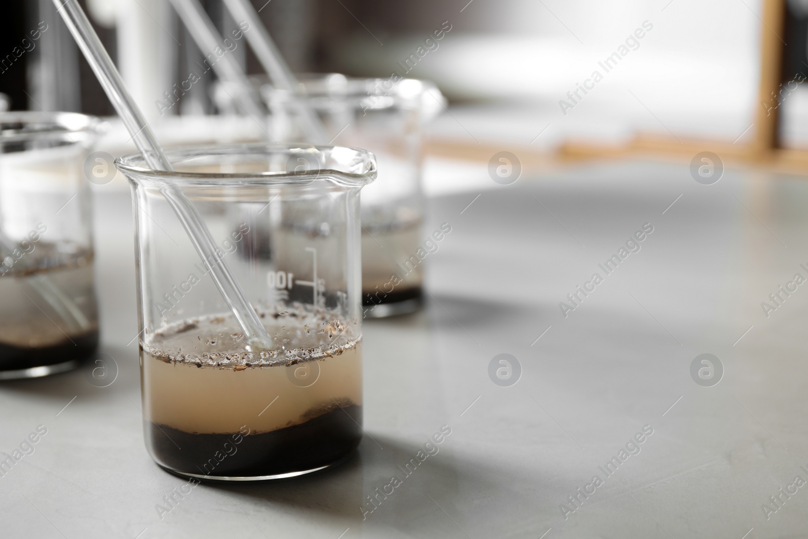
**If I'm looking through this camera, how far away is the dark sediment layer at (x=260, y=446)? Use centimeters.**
I'd estimate 35.2 centimeters.

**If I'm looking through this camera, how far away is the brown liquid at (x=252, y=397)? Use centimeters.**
I'd estimate 35.1 centimeters.

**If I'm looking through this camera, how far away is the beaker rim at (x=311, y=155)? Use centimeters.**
I'd estimate 38.8 centimeters.

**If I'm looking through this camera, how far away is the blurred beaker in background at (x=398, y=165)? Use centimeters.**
I'd estimate 52.4 centimeters.

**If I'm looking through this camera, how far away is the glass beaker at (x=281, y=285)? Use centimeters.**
I'd estimate 37.5 centimeters.

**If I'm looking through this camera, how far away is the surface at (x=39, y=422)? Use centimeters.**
I'd estimate 39.6 centimeters.

